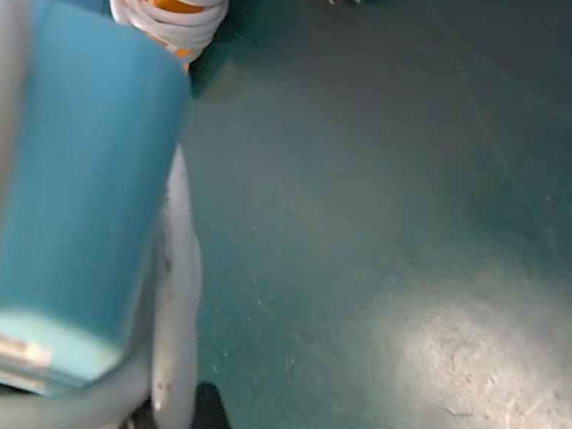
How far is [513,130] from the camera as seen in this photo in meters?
0.212

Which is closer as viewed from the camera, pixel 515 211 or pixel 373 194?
pixel 515 211

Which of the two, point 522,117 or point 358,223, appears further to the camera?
point 358,223

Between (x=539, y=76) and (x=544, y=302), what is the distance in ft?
0.244

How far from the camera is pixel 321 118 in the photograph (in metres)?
0.288

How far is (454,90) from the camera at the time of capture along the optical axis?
229mm

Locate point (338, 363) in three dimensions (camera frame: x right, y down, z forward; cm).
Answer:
(2.3, 6.9, 28.6)

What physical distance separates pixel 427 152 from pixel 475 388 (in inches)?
3.48

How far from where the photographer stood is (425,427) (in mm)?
247

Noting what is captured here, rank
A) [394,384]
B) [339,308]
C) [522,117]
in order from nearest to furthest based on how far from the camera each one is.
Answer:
[522,117]
[394,384]
[339,308]

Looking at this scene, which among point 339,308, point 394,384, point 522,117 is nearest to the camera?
point 522,117

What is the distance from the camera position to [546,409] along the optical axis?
0.211 metres

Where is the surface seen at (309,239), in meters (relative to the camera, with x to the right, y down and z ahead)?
(0.010, 0.011, 0.299)

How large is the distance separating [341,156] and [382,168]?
0.088 feet

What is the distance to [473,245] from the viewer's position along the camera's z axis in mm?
227

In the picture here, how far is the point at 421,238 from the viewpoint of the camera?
0.801 ft

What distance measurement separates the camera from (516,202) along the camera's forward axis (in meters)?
0.213

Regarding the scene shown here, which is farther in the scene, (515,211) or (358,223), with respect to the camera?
(358,223)

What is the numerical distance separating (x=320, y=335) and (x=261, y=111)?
132 millimetres

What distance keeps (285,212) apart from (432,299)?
10.1cm

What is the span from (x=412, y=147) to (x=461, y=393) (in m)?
0.095

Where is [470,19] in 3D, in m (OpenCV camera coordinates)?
(0.072, -0.075, 0.221)

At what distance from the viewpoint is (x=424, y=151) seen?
0.241 meters
